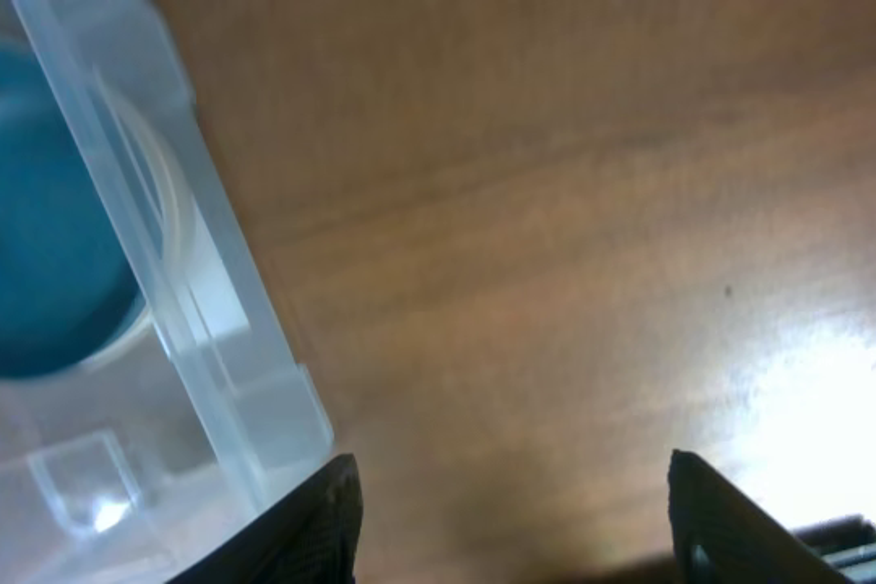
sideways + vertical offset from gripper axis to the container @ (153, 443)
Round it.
0.28 meters left, then 0.21 meters down
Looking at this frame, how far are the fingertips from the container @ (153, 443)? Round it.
0.43 meters
